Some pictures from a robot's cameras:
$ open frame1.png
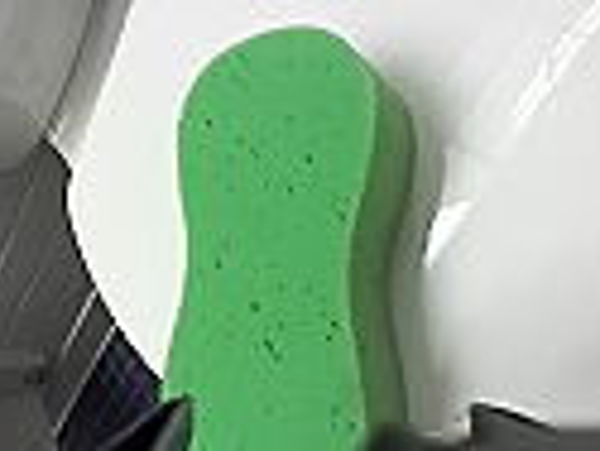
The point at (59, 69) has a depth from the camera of 36.2 cm.
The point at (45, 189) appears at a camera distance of 74.0 cm.
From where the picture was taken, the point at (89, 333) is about 104.0 cm away.
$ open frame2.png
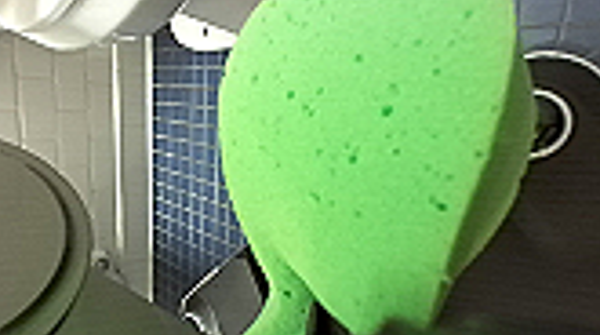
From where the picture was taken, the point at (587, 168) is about 22.2 cm away.
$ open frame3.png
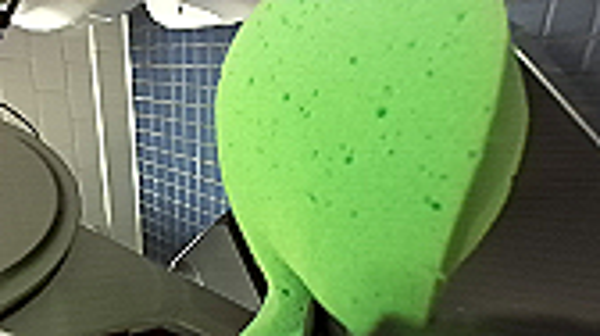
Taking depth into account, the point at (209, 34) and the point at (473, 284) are 81.2 cm apart.
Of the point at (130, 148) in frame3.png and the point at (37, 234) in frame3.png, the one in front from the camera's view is the point at (37, 234) in frame3.png.
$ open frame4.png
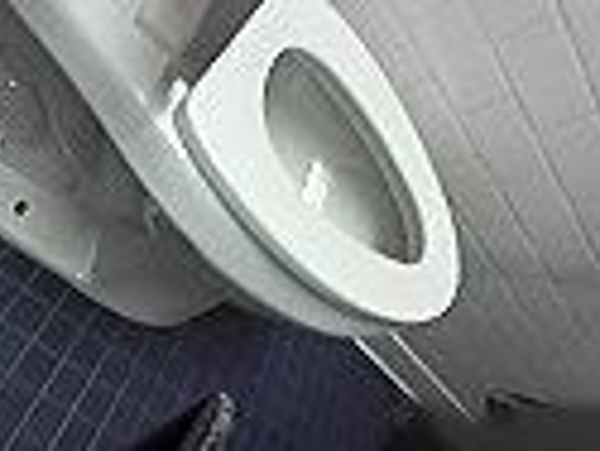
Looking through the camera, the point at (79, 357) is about 63.4 cm away.
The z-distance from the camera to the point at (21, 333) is 58.9 cm.
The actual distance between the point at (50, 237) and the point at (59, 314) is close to 12.0 cm.
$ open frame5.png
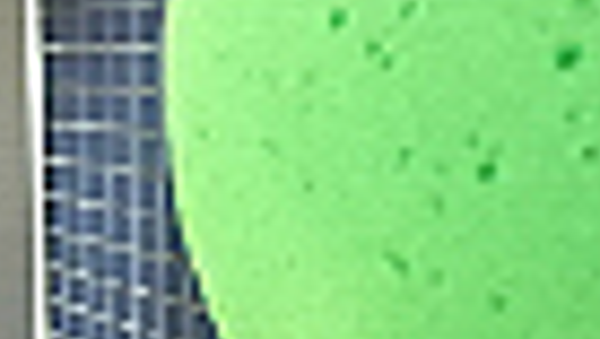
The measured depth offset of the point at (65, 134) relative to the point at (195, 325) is 16.5 cm.
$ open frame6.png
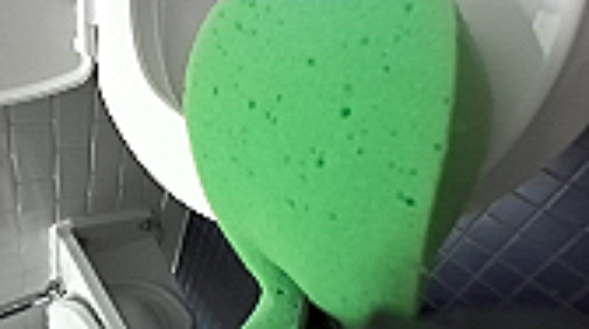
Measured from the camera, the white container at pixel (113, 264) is 95.9 cm away.
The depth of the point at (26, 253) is 82.2 cm.
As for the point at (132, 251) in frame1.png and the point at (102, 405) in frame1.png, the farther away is the point at (102, 405) in frame1.png.
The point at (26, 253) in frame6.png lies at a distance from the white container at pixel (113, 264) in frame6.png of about 22.4 cm.
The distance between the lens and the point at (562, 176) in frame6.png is 43.3 cm.
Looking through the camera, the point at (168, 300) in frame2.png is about 111.4 cm away.
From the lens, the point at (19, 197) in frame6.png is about 73.8 cm away.
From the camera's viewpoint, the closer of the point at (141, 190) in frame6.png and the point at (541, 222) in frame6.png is the point at (541, 222) in frame6.png.
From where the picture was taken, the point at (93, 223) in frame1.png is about 39.3 cm away.
